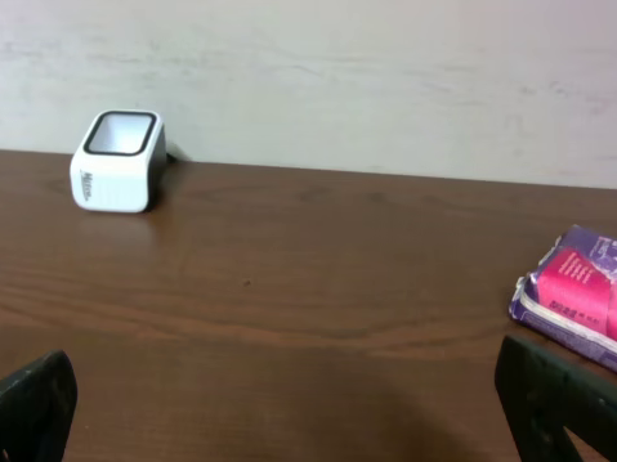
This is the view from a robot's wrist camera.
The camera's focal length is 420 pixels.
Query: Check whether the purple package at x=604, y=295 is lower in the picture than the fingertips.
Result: no
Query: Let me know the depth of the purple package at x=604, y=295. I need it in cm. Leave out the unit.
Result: 30.7
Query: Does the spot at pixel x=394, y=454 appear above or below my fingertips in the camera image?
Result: below
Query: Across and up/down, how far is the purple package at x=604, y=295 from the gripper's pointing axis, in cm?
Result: 24.3 to the right / 10.2 down
